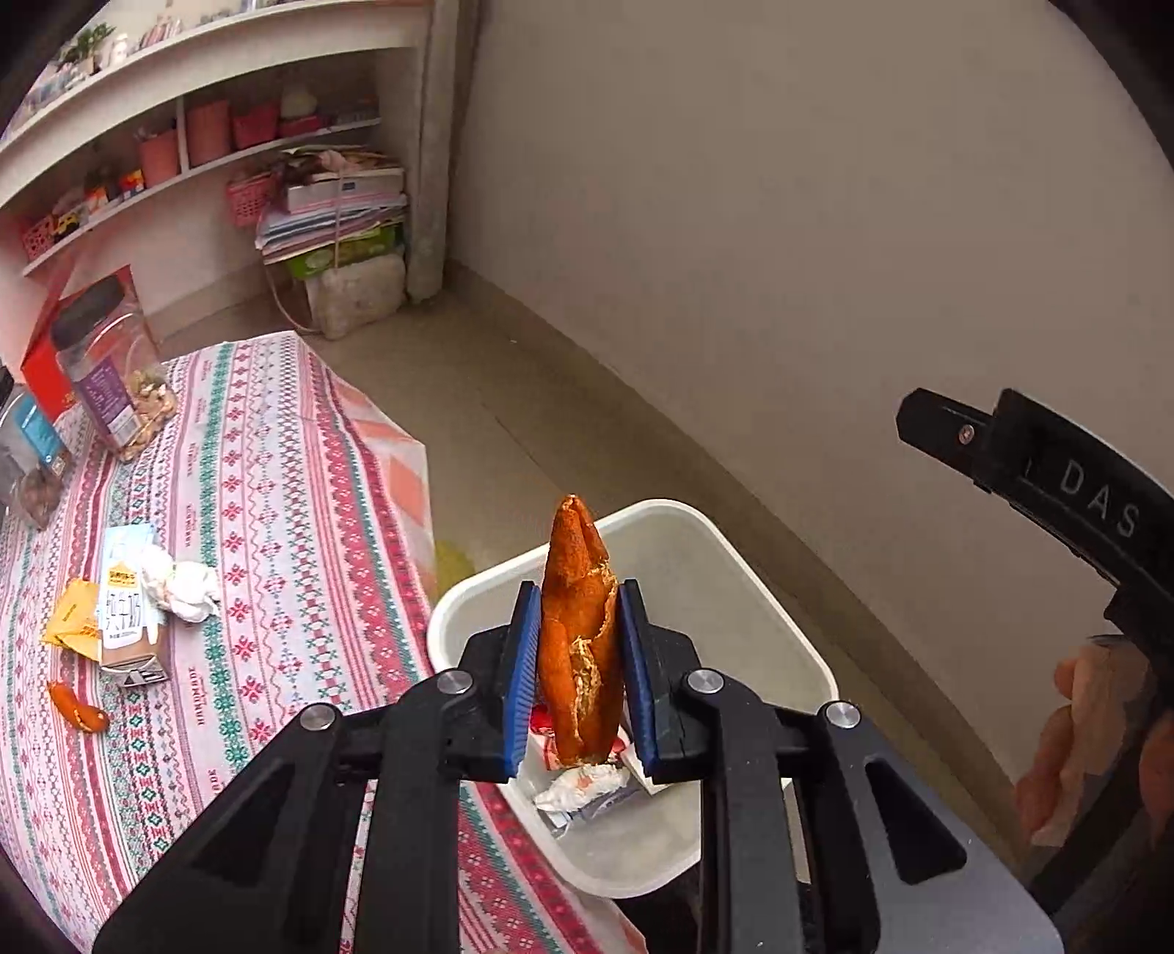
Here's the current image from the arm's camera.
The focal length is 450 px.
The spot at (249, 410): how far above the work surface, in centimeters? 0.0
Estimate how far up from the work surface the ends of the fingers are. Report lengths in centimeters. 14.1
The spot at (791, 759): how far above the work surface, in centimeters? 19.0
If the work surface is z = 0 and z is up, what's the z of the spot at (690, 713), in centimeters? 18.4
